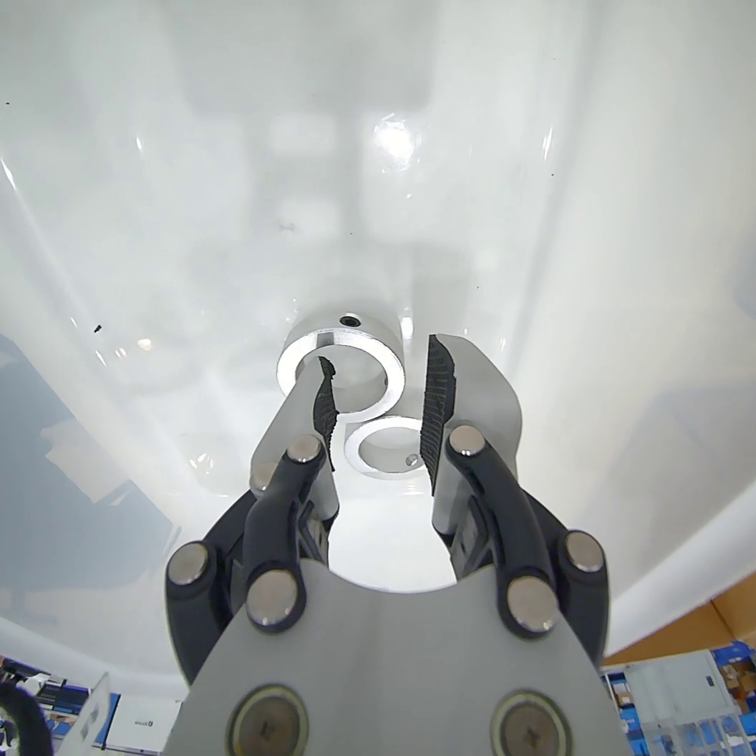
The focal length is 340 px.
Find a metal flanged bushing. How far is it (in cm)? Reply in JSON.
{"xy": [355, 381], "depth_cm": 15.6}
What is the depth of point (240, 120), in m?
0.09
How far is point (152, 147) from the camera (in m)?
0.10
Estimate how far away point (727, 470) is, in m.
0.18
